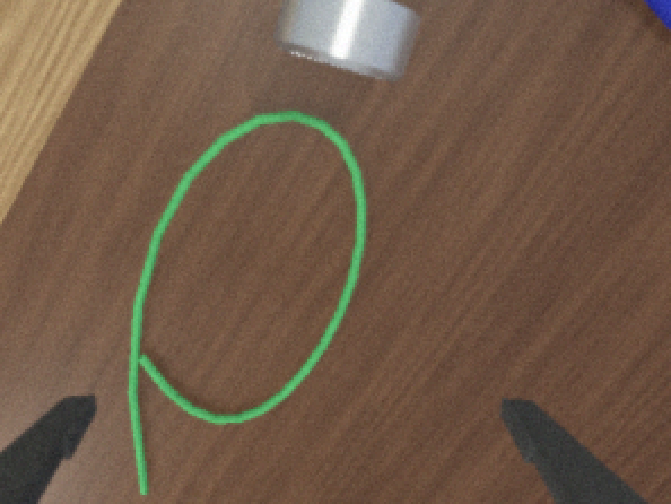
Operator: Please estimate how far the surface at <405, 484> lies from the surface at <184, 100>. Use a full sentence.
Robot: Measured point to point, the surface at <405, 484> and the surface at <184, 100> are 17.2 cm apart.
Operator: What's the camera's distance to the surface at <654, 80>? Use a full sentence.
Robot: In this image, the depth of the surface at <654, 80> is roughly 17.8 cm.
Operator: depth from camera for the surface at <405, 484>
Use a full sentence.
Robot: The surface at <405, 484> sits 22.6 cm from the camera.
